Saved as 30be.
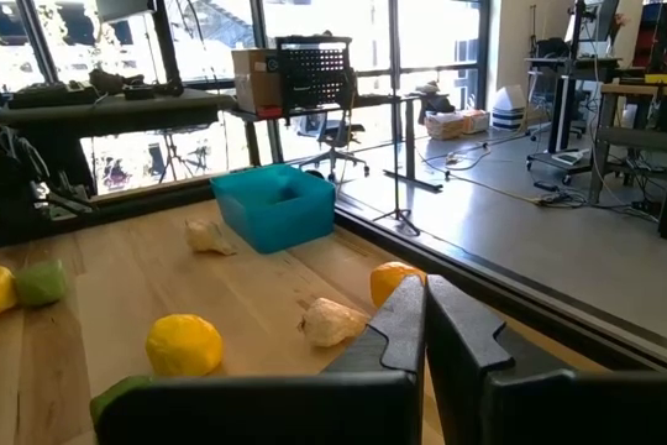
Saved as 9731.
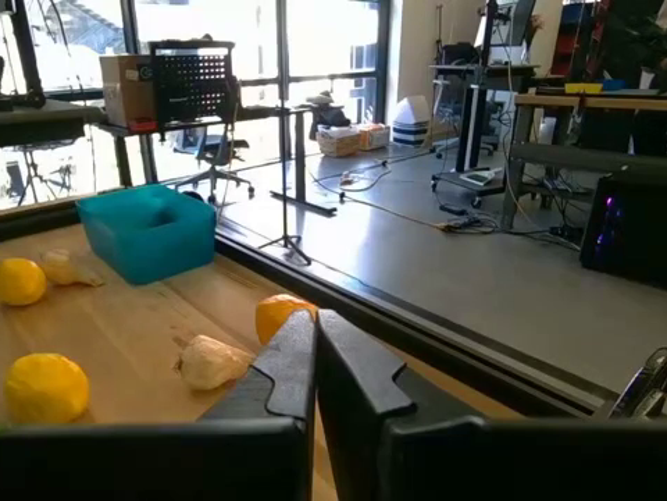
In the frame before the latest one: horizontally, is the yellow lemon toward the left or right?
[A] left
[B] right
[A] left

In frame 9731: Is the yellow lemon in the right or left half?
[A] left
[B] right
[A] left

